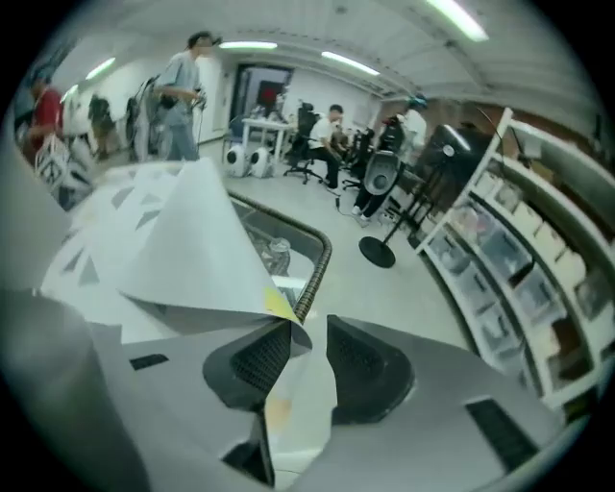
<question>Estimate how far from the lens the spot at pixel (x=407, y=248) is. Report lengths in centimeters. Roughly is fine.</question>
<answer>159 cm</answer>
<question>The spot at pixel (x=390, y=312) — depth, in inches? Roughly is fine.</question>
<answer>35 in</answer>
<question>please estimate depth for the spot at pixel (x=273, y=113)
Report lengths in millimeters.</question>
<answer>2297 mm</answer>
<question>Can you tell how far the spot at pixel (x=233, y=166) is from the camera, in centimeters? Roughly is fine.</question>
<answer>168 cm</answer>
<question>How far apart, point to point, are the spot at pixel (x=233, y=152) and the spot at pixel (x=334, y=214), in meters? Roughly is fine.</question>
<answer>1.55 m</answer>
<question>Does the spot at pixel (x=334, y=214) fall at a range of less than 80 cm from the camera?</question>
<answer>no</answer>
